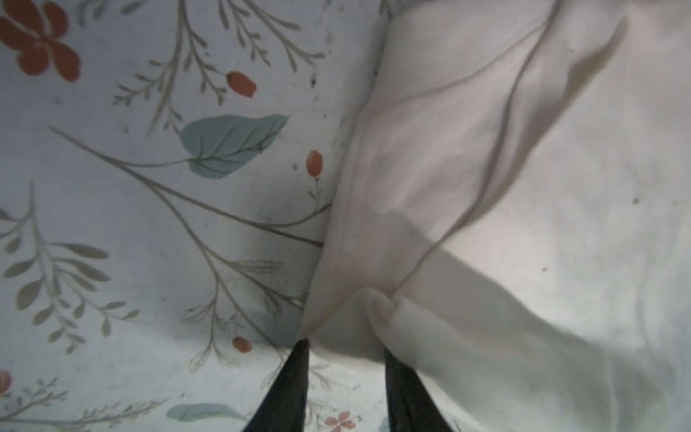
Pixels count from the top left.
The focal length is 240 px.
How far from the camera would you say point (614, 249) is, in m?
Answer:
0.081 meters.
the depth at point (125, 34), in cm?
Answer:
6.6 centimeters.
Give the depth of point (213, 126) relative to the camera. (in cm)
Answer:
7.5 centimeters.
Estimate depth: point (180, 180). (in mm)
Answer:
77 millimeters.
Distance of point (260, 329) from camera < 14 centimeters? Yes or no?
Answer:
Yes.
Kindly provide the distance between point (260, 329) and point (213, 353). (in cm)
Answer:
2.0 centimeters.
